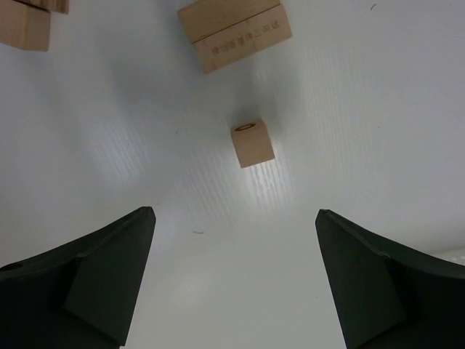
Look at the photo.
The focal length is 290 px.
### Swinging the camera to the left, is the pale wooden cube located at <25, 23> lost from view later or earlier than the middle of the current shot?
Later

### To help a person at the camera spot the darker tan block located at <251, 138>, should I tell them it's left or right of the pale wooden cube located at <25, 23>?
Right

